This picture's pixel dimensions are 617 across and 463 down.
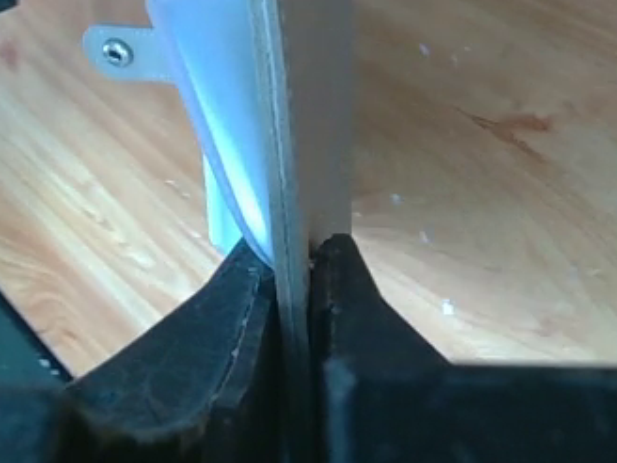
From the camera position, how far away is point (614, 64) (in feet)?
0.63

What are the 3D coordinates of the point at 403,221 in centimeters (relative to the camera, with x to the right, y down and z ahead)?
(2.8, -0.3, 24.1)

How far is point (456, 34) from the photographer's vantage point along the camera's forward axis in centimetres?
21.9

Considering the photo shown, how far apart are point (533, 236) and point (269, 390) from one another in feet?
0.46

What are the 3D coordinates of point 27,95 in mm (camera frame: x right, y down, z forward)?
(-130, -64, 373)

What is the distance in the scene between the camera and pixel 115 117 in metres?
0.33

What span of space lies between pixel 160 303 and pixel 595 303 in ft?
0.59

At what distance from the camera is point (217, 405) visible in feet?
0.23

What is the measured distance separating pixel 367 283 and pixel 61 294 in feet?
0.95

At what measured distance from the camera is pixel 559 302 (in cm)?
21.2

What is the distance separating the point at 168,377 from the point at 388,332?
2.7 centimetres

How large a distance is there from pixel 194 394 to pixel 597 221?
0.494ft

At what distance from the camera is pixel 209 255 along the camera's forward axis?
11.96 inches

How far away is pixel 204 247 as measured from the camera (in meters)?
0.30

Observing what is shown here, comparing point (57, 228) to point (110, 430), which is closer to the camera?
point (110, 430)

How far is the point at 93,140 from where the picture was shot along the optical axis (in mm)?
343

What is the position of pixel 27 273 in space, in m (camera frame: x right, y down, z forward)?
(-0.135, 0.019, 0.396)

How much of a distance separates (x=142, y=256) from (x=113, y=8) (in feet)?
0.33

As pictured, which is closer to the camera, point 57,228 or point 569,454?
point 569,454

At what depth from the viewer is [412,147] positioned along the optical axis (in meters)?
0.23
